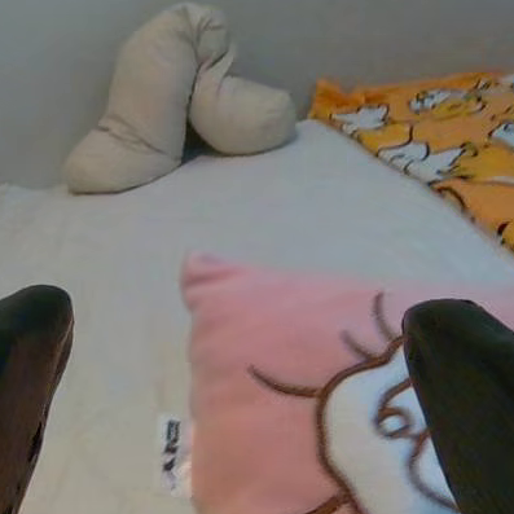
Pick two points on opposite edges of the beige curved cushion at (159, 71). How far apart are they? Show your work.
True size: about 27.0 cm
Edge pixels: (146, 22), (182, 153)
Size in pixels = sqrt((182 - 146)^2 + (153 - 22)^2) = 136 px
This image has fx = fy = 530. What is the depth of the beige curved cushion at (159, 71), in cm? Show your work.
Distance = focal length * true size / size in pixels = 530 * 27.0 / 136 = 105.2 cm
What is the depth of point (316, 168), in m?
0.910
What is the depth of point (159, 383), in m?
0.490
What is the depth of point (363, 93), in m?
1.217
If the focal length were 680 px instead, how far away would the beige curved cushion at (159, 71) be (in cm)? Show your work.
Distance = focal length * true size / size in pixels = 680 * 27.0 / 136 = 135.0 cm
